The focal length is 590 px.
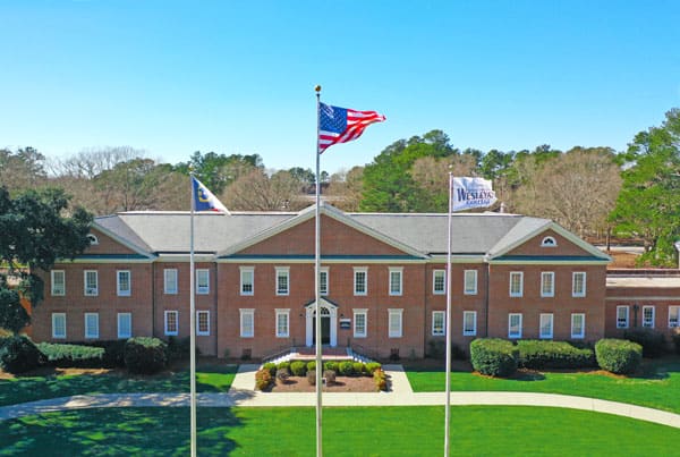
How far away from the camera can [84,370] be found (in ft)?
118

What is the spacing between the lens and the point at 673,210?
56625 millimetres

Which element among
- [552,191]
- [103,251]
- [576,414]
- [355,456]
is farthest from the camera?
[552,191]

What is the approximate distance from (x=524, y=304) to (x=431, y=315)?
6321 mm

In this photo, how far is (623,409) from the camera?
30.4 m

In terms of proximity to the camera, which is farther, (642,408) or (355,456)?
(642,408)

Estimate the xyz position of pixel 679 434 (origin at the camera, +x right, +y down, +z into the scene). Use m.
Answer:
(15.69, 9.53, 27.17)

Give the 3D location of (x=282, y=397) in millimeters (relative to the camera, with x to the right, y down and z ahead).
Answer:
(-3097, 9137, 31812)

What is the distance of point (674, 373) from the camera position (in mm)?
36812

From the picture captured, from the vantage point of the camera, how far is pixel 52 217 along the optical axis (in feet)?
112

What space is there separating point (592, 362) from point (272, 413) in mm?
21291

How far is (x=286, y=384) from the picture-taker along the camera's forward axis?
33.6 metres

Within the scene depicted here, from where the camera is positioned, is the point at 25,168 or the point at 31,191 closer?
the point at 31,191

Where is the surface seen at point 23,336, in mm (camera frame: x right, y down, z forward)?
(-19648, 6678, 36469)

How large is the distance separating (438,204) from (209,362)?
4386 cm

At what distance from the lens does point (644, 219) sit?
194 ft

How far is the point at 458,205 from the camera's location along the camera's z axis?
834 inches

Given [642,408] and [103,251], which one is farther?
[103,251]

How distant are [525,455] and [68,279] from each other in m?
29.5

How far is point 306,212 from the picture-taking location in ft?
125

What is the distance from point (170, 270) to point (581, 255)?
90.6ft

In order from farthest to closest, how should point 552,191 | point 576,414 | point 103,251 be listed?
point 552,191, point 103,251, point 576,414

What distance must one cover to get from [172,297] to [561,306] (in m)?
26.1
